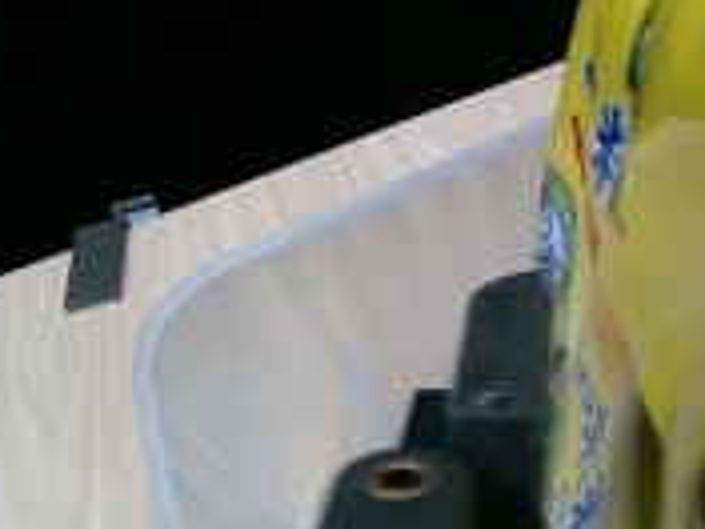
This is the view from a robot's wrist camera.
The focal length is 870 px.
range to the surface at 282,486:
0.263 metres
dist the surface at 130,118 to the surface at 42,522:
0.595 metres
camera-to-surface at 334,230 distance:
0.222 metres
